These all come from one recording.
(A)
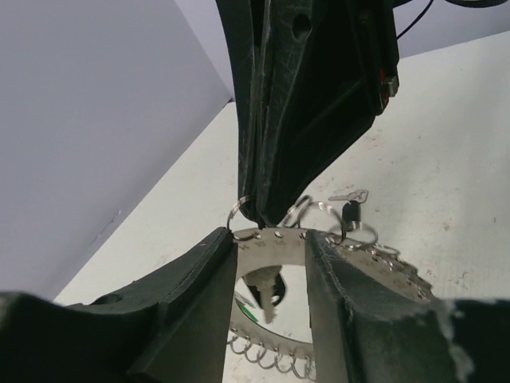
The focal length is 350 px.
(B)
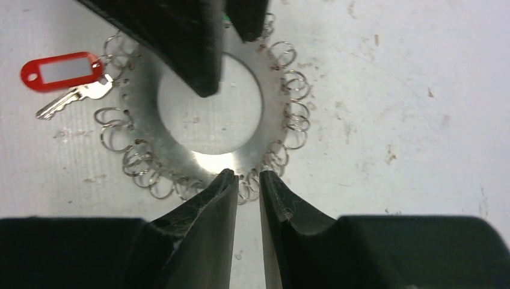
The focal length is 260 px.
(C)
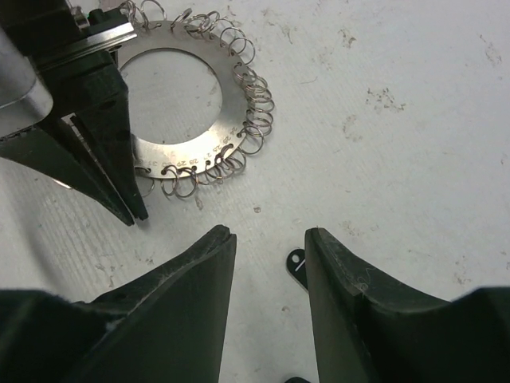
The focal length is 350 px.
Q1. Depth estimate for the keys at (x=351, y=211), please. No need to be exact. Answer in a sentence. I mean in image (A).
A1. The keys at (x=351, y=211) are at a depth of 411 mm.

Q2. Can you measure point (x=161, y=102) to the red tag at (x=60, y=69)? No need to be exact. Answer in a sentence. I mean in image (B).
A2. Measured point to point, point (x=161, y=102) and the red tag at (x=60, y=69) are 70 mm apart.

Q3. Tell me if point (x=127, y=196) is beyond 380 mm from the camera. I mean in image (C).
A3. No

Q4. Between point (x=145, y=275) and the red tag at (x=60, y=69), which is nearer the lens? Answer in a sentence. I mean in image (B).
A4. Between the red tag at (x=60, y=69) and point (x=145, y=275), the one closer to the camera is point (x=145, y=275).

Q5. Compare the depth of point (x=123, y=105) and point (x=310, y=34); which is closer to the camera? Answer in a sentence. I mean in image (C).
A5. Of point (x=123, y=105) and point (x=310, y=34), the one in front from the camera's view is point (x=123, y=105).

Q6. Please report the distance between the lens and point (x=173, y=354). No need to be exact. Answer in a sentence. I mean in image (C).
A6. The distance from the camera to point (x=173, y=354) comes out to 67 mm.

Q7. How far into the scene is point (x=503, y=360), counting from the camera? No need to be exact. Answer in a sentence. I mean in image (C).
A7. The distance from the camera to point (x=503, y=360) comes out to 29 mm.

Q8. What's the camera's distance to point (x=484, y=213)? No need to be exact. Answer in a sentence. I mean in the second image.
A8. The scene depth at point (x=484, y=213) is 318 mm.

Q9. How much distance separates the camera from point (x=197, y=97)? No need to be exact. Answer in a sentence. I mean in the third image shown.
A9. In camera coordinates, point (x=197, y=97) has a depth of 288 mm.

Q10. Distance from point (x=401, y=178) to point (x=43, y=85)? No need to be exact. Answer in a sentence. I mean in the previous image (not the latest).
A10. In the real scene, point (x=43, y=85) and point (x=401, y=178) are separated by 327 mm, point to point.

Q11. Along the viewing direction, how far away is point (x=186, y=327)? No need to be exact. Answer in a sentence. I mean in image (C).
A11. The z-distance from the camera to point (x=186, y=327) is 76 mm.

